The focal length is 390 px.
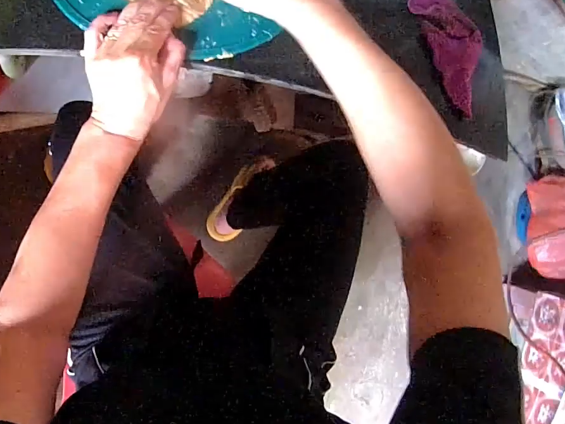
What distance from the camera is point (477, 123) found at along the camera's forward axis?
50.0 cm

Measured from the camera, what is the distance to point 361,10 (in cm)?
43.7

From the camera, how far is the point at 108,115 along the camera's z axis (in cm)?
32.6

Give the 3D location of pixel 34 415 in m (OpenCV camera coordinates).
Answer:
(-0.171, 0.150, 0.212)

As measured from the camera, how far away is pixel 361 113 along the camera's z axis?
288mm

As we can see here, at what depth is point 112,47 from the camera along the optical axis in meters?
0.30

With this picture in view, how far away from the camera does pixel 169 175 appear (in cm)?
98.2

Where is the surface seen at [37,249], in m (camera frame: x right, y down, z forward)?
(-0.206, 0.030, 0.284)

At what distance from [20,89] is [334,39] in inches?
26.20

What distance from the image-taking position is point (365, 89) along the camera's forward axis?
0.904ft

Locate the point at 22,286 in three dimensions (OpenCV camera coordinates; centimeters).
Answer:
(-21.7, 6.2, 27.1)

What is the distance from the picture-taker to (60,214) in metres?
0.30

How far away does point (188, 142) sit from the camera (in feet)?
3.27
